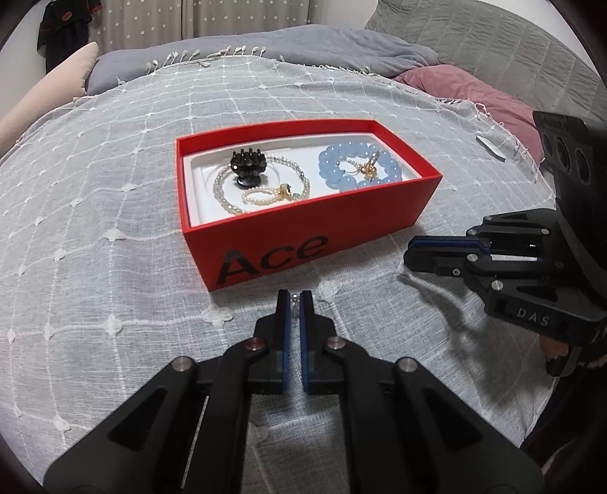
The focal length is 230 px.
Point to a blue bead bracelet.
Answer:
(360, 163)

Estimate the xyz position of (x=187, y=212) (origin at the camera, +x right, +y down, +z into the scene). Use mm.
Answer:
(-54, -14, 111)

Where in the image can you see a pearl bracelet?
(227, 193)

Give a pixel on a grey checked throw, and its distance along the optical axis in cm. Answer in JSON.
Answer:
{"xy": [113, 227], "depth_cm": 14.8}

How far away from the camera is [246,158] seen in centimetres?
14.0

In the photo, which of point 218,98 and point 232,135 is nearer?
point 232,135

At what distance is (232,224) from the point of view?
99 mm

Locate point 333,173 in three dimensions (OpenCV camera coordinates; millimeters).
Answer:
(28, -47, 157)

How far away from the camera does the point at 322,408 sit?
9.8 centimetres

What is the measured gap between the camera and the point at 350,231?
148mm

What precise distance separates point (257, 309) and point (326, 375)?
0.072 meters

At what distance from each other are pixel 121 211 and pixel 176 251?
0.248ft

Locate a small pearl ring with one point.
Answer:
(262,198)

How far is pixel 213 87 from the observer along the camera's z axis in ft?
1.251

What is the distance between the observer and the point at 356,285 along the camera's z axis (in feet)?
0.480

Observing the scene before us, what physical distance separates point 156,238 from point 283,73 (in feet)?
1.825

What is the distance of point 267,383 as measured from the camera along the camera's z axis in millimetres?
66

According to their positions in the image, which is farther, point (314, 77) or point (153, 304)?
point (314, 77)

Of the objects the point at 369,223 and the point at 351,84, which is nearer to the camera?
the point at 369,223

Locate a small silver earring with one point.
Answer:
[295, 300]

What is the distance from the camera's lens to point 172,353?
106 millimetres

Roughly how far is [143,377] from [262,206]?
0.407 ft
